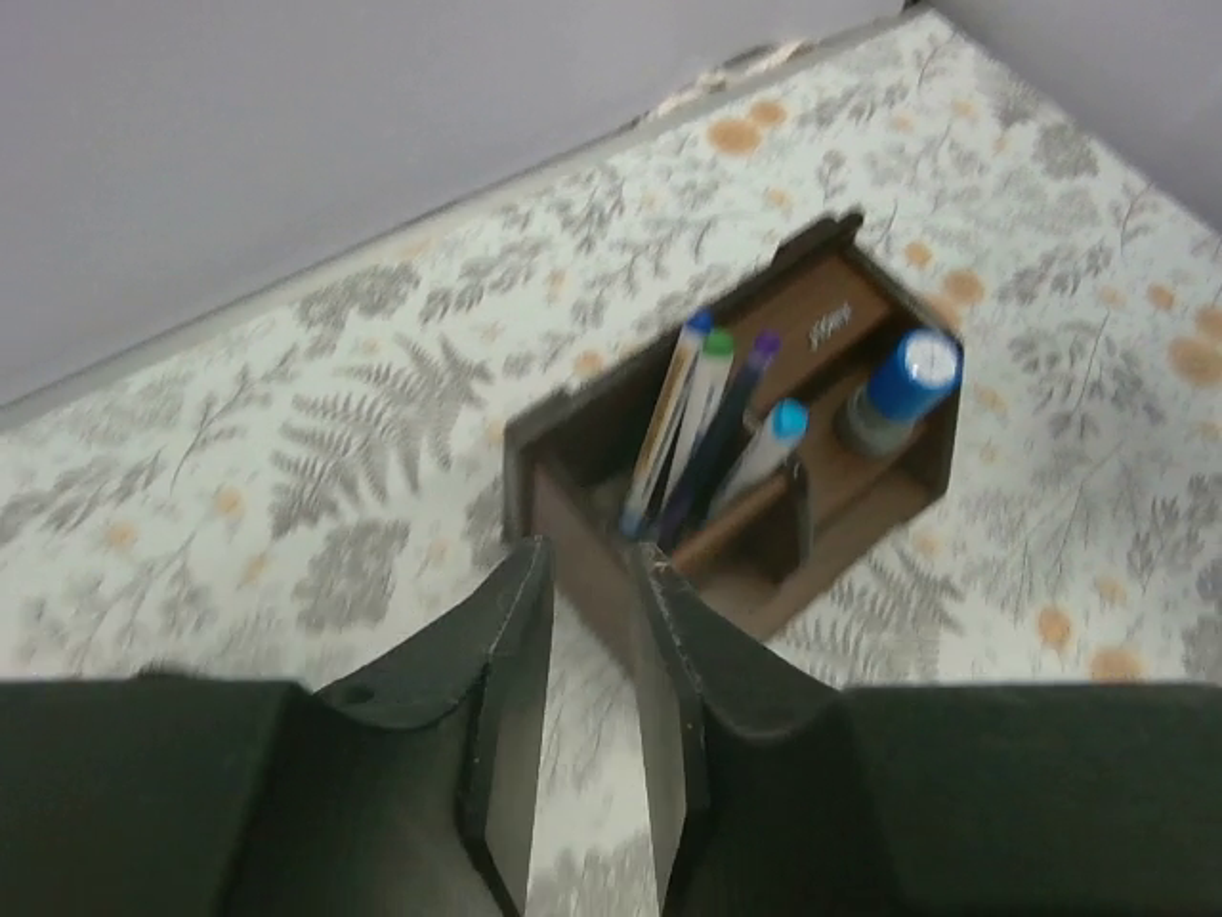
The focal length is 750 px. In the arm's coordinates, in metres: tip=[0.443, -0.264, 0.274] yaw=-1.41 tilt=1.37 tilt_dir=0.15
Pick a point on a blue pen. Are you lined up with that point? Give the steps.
Blue pen: pixel (711, 463)
Spot straight below the gripper: (558, 743)
Gap right in the image ≈ 0.057 m
Gap up in the image ≈ 0.093 m
Image right, in the arm's axes = (cos(yaw), sin(yaw)) = (cos(-1.41), sin(-1.41)) = (0.160, -0.987)
Image up, in the arm's axes = (-sin(yaw), cos(yaw)) = (0.987, 0.160)
Move = gap right * image right + gap up * image up = 0.057 * (0.160, -0.987) + 0.093 * (0.987, 0.160) = (0.101, -0.041) m
Target = tip + move = (0.443, -0.264) + (0.101, -0.041) = (0.544, -0.305) m
Distance to move = sqrt(0.101^2 + (-0.041)^2) = 0.109 m
Lined up (within 0.02 m)? 0.109 >= 0.02, so no
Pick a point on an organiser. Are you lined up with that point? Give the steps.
Organiser: pixel (778, 545)
Spot straight below the gripper: (558, 743)
Gap right in the image ≈ 0.095 m
Gap up in the image ≈ 0.075 m
Image right, in the arm's axes = (cos(yaw), sin(yaw)) = (cos(-1.41), sin(-1.41)) = (0.160, -0.987)
Image up, in the arm's axes = (-sin(yaw), cos(yaw)) = (0.987, 0.160)
Move = gap right * image right + gap up * image up = 0.095 * (0.160, -0.987) + 0.075 * (0.987, 0.160) = (0.089, -0.082) m
Target = tip + move = (0.443, -0.264) + (0.089, -0.082) = (0.532, -0.346) m
Distance to move = sqrt(0.089^2 + (-0.082)^2) = 0.121 m
Lined up (within 0.02 m)? 0.121 >= 0.02, so no
